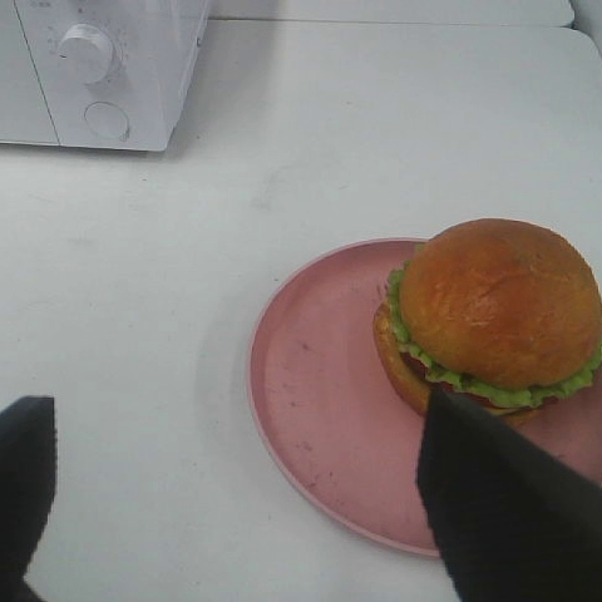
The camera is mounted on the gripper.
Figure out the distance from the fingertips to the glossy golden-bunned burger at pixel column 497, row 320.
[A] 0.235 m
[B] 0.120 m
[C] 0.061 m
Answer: A
